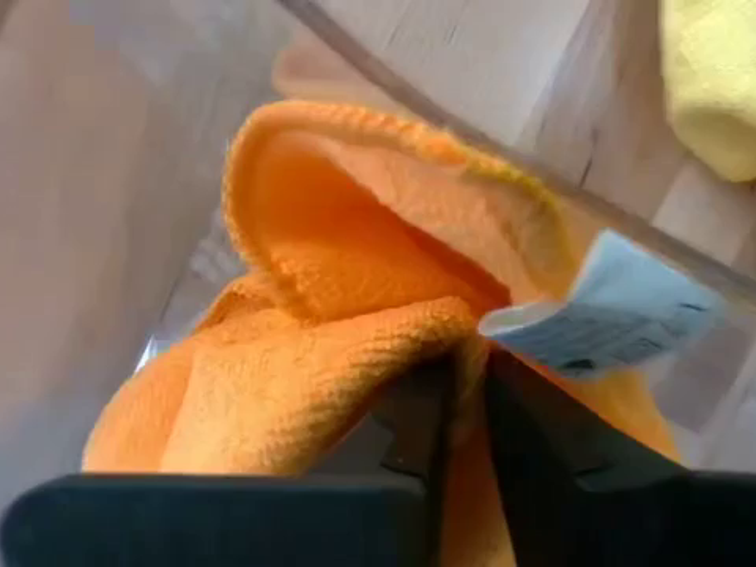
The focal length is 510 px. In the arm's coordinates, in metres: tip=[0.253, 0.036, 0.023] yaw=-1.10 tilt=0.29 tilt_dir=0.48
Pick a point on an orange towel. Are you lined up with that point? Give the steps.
Orange towel: pixel (419, 334)
Going straight down, the gripper lands at: (462, 347)
Gap right in the image ≈ -0.010 m
Gap up in the image ≈ 0.013 m
Image right, in the arm's axes = (cos(yaw), sin(yaw)) = (cos(-1.10), sin(-1.10)) = (0.454, -0.891)
Image up, in the arm's axes = (-sin(yaw), cos(yaw)) = (0.891, 0.454)
Move = gap right × image right + gap up × image up = -0.010 × (0.454, -0.891) + 0.013 × (0.891, 0.454) = (0.007, 0.015) m
Target = tip + move = (0.253, 0.036) + (0.007, 0.015) = (0.260, 0.051) m
Length of the move = √(0.007² + 0.015²) = 0.017 m
Lined up (within 0.02 m)? 0.017 < 0.02, so yes
